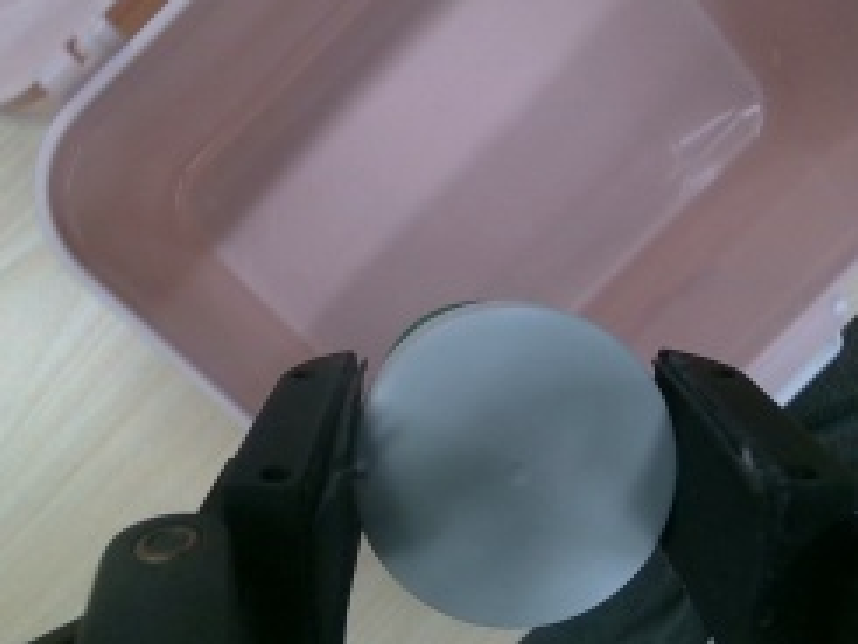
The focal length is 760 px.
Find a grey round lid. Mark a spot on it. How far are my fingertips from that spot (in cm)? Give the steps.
Where the fingertips would meet: at (499, 414), depth ≈ 11.4 cm
Grey round lid: at (513, 439), depth ≈ 9.3 cm
Ahead = object depth - fingertip depth = 9.3 - 11.4 = -2.1 cm
Right of the fingertips ≈ 0.0 cm
Down from the fingertips ≈ 0.2 cm
Total distance = √(ahead² + right² + down²) = √((-2.1)² + 0.0² + 0.2²) = 2.1 cm
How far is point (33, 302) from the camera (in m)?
0.29
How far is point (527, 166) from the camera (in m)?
0.30
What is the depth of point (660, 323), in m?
0.26
